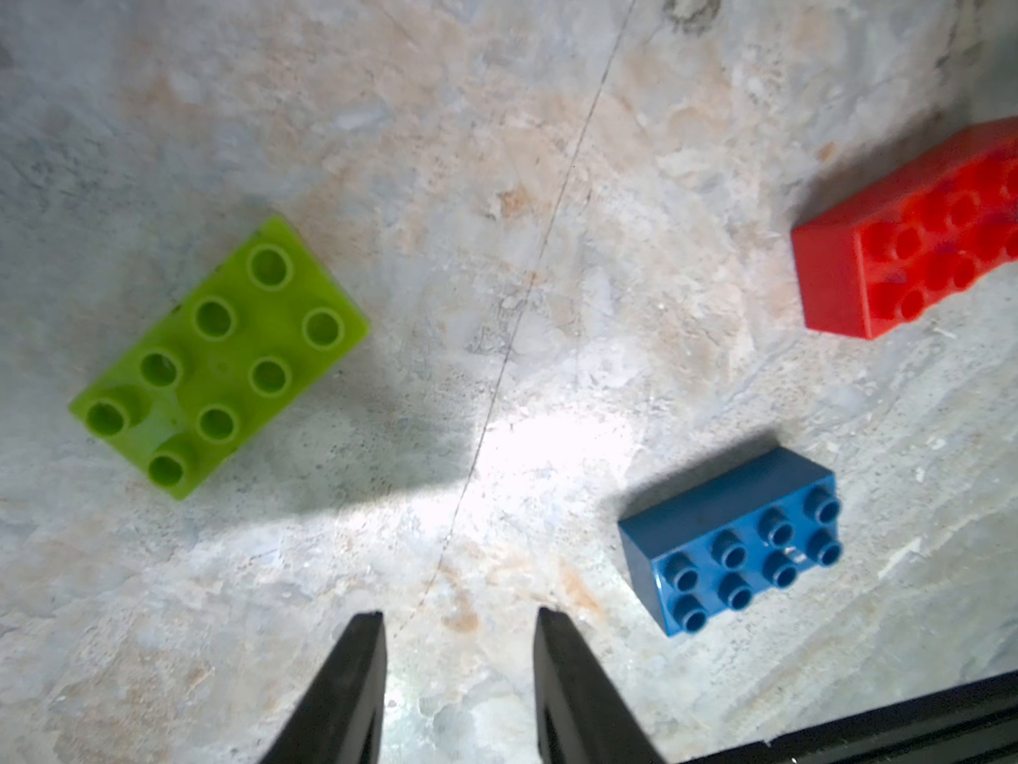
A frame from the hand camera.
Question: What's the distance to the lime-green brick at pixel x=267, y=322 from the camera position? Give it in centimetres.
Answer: 9.7 centimetres

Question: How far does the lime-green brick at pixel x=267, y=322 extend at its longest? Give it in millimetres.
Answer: 62 millimetres

